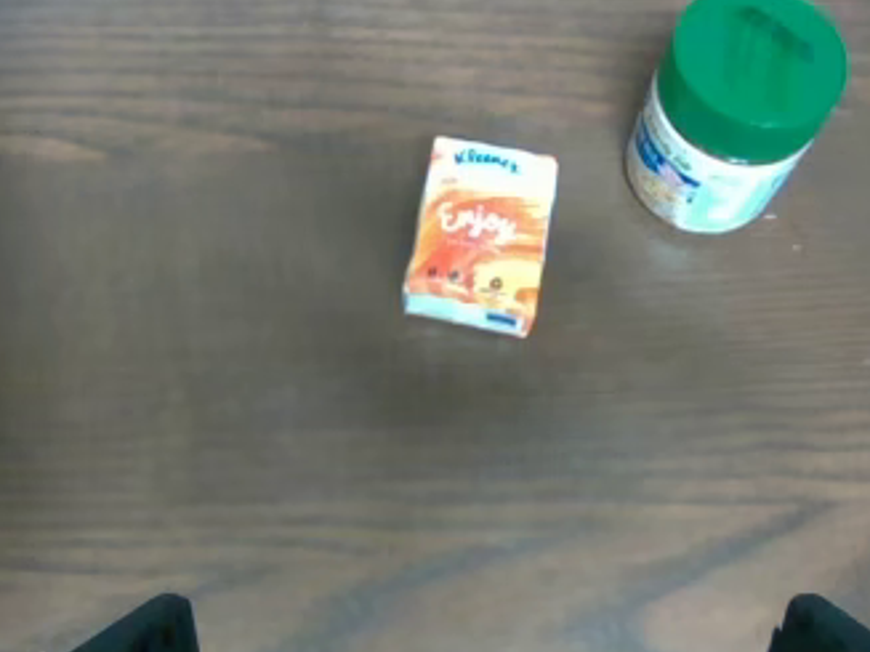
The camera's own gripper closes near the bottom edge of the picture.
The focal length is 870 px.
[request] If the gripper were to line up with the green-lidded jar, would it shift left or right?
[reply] right
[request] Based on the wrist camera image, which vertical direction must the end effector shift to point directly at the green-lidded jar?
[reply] up
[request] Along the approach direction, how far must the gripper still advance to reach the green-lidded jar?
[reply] approx. 24.8 cm
